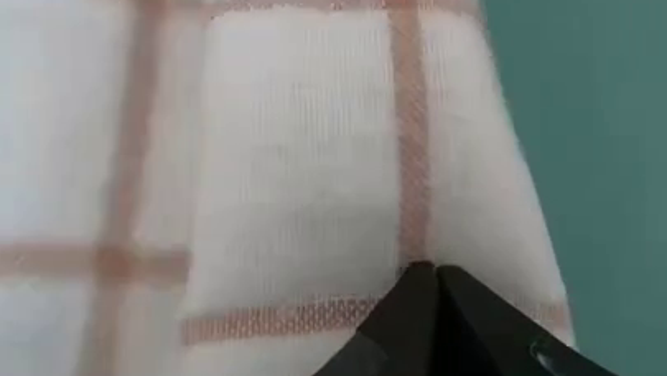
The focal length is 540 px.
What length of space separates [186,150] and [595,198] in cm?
10.3

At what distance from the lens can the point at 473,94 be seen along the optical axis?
120 mm

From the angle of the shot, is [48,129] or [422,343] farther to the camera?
[48,129]

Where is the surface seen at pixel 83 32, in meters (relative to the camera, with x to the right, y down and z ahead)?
(-0.059, -0.037, 0.133)

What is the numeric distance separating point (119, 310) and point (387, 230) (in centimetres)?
6.1

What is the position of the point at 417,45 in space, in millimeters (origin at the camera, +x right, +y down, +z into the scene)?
(20, -33, 123)

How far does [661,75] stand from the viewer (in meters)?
0.142

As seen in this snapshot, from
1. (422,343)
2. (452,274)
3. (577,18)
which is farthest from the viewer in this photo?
(577,18)

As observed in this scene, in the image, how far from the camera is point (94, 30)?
134 millimetres

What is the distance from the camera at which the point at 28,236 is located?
12.0 cm

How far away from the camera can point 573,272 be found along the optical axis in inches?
5.02

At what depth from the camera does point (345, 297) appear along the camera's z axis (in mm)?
111

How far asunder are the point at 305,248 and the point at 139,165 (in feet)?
0.151

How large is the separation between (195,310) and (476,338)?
0.214 ft

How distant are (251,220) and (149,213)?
0.090ft

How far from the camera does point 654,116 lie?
0.454ft

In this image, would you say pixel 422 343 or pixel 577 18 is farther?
pixel 577 18

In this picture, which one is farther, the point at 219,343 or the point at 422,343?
the point at 219,343

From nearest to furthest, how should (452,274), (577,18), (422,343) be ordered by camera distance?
(422,343)
(452,274)
(577,18)

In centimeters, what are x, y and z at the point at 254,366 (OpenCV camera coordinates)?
(-1.6, 3.6, 10.9)

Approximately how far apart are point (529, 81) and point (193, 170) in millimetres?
89

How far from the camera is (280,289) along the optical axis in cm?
11.2

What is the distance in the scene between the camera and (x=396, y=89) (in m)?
0.120
